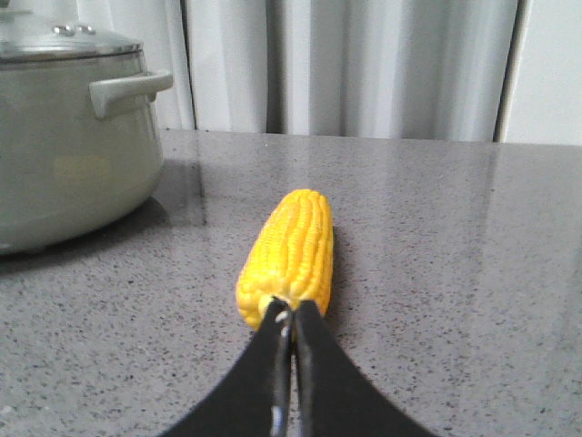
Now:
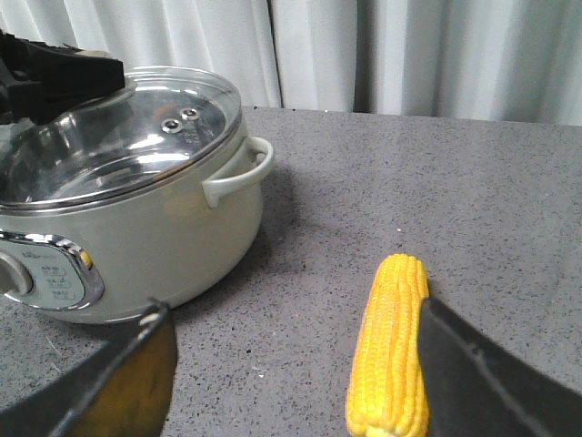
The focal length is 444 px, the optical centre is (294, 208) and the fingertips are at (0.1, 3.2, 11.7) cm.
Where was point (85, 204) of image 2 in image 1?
out of view
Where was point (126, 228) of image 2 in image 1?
out of view
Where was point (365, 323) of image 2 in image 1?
[264, 227]
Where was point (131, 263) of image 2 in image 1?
out of view
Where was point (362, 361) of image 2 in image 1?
[257, 245]
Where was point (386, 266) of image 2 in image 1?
[288, 195]
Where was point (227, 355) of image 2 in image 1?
[104, 286]
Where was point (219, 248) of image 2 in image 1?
[106, 175]
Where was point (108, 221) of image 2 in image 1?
out of view
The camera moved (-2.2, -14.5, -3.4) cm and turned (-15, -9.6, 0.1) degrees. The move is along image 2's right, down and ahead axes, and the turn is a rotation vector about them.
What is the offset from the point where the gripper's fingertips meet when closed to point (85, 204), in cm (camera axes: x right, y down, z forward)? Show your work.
Same point in image 1: out of view, so can't triangulate
Estimated depth ~ 29.5 cm
Right of the camera ~ -13.7 cm
Down from the camera ~ -0.3 cm
From the fingertips = (right, down, depth) - fingertips = (-13.7, -0.3, 29.5) - (0.1, 3.2, 11.7) = (-13.8, -3.5, 17.8) cm
Between the fingers? no
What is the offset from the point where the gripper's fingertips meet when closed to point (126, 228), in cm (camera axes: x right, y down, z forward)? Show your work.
Same point in image 1: out of view, so can't triangulate
Estimated depth ~ 31.0 cm
Right of the camera = (x - centre x) * depth / focal length = (126 - 294) * 31.0 / 444 = -11.7 cm
Down from the camera = (y - centre y) * depth / focal length = (228 - 208) * 31.0 / 444 = 1.4 cm
From the fingertips = (right, down, depth) - fingertips = (-11.7, 1.4, 31.0) - (0.1, 3.2, 11.7) = (-11.8, -1.8, 19.3) cm
Between the fingers? no
